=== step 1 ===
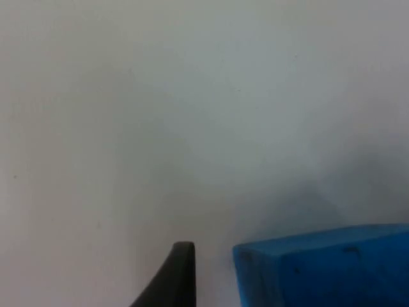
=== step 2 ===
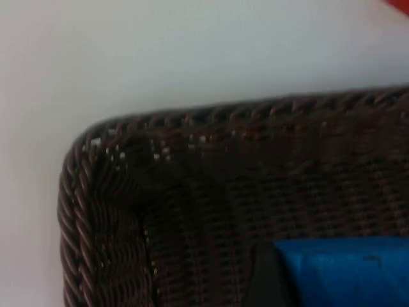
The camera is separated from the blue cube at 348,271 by 9.1cm.
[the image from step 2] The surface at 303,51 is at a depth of 29.2cm.
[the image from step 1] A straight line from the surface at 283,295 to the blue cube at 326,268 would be 1.2cm long.
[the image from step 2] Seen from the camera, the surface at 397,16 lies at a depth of 30.3cm.
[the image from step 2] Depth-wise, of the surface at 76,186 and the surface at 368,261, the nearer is the surface at 368,261.
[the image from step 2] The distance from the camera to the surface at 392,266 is 9.2cm.
